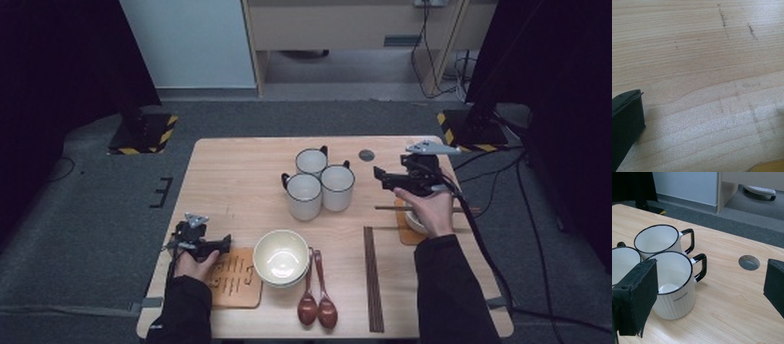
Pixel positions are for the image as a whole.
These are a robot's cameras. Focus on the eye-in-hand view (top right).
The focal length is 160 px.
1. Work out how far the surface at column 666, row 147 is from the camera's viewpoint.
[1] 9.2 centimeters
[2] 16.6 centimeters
1
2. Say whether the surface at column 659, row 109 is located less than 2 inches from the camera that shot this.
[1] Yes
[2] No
2
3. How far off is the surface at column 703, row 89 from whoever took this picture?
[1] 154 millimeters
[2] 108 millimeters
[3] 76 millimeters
2
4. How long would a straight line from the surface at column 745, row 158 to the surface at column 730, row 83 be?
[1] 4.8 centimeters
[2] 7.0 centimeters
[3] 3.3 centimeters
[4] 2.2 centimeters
1
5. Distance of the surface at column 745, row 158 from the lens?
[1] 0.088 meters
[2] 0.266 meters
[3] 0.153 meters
1
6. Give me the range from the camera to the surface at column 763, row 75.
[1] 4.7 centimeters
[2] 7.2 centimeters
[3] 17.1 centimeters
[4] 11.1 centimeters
4
